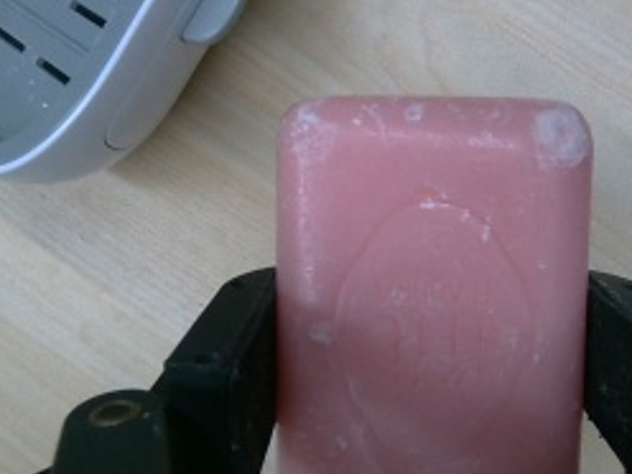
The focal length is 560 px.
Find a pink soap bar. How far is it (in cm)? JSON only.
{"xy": [434, 187], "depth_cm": 8.3}
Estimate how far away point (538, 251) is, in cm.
8.4
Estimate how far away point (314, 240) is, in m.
0.085
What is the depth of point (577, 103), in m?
0.160
